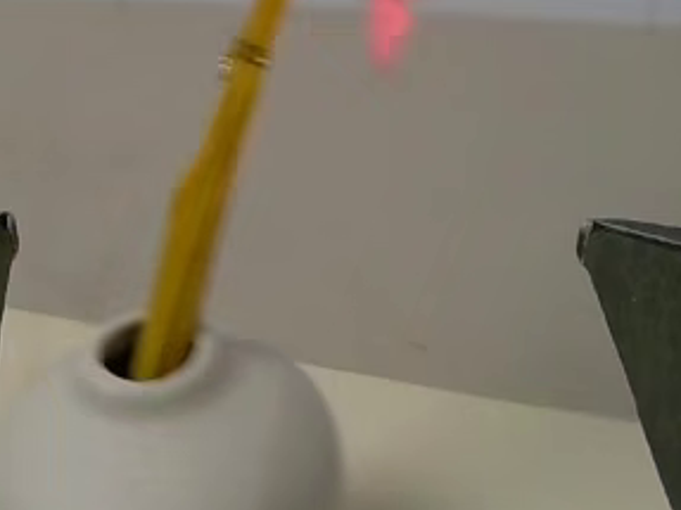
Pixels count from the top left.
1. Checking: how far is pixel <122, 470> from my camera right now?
16.9 centimetres
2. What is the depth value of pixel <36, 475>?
17.6 centimetres
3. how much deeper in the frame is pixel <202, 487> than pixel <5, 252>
7.1 centimetres
